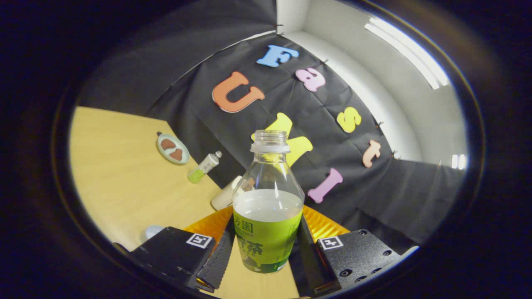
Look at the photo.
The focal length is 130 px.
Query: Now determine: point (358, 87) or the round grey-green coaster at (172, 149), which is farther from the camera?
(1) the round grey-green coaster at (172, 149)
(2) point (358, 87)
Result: 2
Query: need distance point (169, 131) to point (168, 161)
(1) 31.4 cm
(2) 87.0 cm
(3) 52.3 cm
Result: 1
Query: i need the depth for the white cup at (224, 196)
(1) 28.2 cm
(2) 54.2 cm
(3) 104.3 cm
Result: 2
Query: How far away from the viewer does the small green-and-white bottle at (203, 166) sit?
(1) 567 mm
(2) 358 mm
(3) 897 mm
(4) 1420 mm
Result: 1
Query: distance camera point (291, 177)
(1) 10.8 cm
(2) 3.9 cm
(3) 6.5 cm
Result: 1
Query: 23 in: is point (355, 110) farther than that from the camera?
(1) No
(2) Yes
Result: 2
